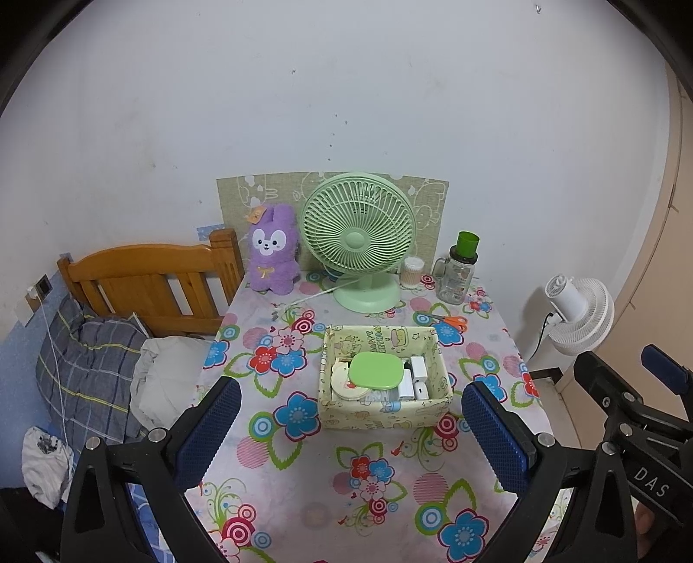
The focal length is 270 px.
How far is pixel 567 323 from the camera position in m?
0.678

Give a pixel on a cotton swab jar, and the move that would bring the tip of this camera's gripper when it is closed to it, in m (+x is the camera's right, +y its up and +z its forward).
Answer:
[412,272], offset (0.163, 0.114, 0.551)

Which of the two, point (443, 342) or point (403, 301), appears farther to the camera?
point (403, 301)

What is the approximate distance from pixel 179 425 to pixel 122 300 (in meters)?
1.086

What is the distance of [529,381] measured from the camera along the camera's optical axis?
0.474m

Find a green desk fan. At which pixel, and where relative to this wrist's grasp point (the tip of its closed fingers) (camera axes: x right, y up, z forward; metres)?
(359,242), offset (0.017, 0.143, 0.338)

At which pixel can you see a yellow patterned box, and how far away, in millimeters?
(383, 413), 358 millimeters

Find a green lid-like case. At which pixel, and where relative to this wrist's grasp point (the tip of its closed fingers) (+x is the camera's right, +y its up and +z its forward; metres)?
(375, 370), offset (0.044, -0.079, 0.310)

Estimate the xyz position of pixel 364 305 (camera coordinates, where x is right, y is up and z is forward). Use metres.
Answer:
(0.035, -0.007, 0.637)

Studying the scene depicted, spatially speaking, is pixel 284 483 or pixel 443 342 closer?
pixel 284 483

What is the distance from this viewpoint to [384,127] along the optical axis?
1.689 feet

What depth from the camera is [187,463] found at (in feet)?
0.206

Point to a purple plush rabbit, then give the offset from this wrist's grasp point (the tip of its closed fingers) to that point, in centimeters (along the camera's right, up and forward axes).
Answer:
(273,251), offset (-18.3, 15.9, 48.7)

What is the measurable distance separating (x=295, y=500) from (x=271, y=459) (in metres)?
0.080

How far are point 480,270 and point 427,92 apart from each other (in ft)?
1.822

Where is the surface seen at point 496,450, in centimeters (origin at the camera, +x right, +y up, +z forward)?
(5.3, -5.4, 7.6)

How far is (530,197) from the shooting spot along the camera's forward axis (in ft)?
1.989

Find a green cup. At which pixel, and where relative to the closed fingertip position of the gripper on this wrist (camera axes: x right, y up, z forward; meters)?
(467, 245), offset (0.273, 0.167, 0.434)

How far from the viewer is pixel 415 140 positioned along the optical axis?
53.4 cm

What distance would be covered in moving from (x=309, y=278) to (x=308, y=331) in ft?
0.664

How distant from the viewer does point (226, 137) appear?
505 millimetres

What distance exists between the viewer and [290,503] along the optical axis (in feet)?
1.007
